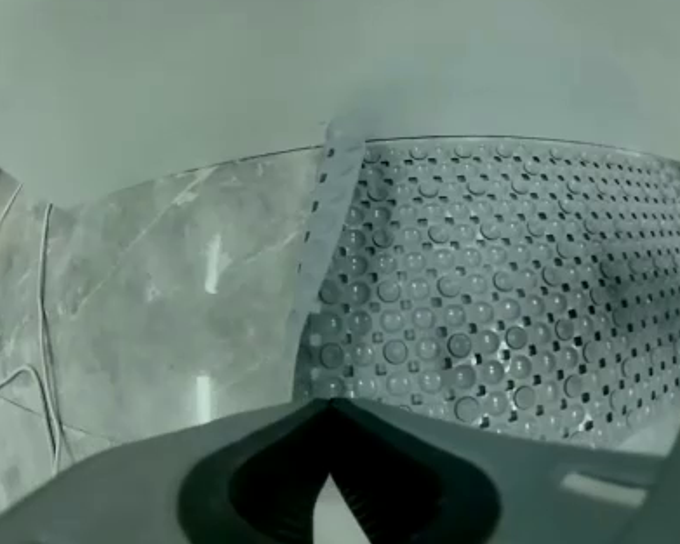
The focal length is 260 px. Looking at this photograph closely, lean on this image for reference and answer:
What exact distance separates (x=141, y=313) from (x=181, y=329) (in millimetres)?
63

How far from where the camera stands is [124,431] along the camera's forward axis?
20.8cm

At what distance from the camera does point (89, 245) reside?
0.292m

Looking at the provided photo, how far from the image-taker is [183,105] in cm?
22.5

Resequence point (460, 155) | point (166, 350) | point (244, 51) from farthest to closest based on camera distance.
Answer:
point (460, 155) > point (166, 350) > point (244, 51)

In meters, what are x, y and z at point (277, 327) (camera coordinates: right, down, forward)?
(-0.058, 0.052, 0.237)

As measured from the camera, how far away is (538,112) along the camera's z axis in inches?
10.05

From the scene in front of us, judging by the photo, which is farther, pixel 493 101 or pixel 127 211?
pixel 127 211

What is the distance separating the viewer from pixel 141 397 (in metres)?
0.221

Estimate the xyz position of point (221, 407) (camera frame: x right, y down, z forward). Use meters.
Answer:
(-0.109, 0.127, 0.215)

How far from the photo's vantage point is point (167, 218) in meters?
0.292

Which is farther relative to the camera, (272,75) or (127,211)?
(127,211)

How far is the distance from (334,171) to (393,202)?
2.95 inches

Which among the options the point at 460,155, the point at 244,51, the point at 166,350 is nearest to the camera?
the point at 244,51

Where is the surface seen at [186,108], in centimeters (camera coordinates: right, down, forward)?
(-16.3, -17.7, 23.0)

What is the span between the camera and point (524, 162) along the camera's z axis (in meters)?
0.274

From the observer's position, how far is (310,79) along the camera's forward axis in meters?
0.224

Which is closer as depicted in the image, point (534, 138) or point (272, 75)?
point (272, 75)

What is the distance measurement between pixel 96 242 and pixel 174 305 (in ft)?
0.634

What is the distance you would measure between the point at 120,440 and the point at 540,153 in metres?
0.606

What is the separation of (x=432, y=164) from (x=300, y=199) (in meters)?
0.159

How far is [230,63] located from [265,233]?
0.174 m

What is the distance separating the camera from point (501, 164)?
27.7 centimetres
